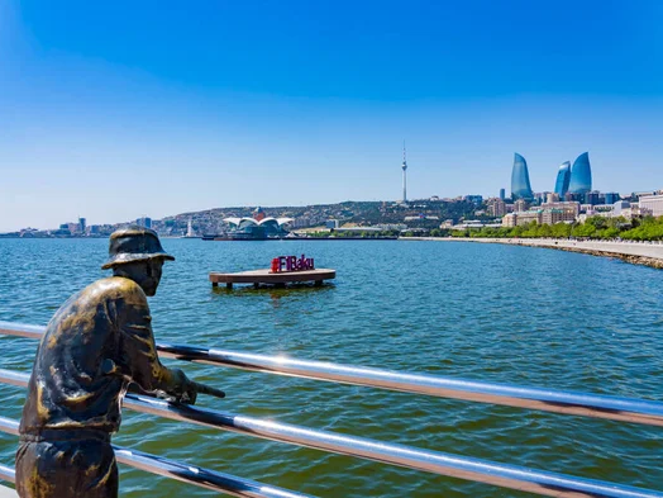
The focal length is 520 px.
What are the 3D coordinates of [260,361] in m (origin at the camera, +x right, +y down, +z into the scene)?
(-0.29, 0.45, 2.07)

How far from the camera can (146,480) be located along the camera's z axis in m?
8.29

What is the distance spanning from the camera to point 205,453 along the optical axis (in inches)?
365

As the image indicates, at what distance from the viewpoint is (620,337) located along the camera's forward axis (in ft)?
64.5

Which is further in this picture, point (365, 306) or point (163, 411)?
point (365, 306)

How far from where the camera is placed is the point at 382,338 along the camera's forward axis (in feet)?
60.4

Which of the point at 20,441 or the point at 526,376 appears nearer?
the point at 20,441

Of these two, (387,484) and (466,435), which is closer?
(387,484)

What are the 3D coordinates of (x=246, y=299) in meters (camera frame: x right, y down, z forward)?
(-5.16, 3.07, 31.21)

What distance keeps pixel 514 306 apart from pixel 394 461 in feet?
92.3

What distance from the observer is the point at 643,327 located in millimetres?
21945

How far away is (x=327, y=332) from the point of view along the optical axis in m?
20.0

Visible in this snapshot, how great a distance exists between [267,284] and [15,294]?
16211 mm

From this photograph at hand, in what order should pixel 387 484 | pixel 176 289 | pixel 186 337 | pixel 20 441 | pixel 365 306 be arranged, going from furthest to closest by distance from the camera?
pixel 176 289, pixel 365 306, pixel 186 337, pixel 387 484, pixel 20 441

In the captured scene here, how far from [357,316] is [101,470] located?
22.0m

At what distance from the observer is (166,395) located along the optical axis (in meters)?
2.41

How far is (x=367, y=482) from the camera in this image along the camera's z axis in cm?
830

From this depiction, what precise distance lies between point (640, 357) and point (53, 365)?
18076 mm

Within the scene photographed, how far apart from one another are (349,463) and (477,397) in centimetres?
793

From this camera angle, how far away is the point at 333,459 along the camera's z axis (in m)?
9.16

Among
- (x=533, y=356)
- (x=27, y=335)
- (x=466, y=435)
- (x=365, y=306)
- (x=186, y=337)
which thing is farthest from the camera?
(x=365, y=306)

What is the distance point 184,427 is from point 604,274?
49413 millimetres

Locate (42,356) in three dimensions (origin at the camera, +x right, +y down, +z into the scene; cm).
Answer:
(-115, 43, 205)
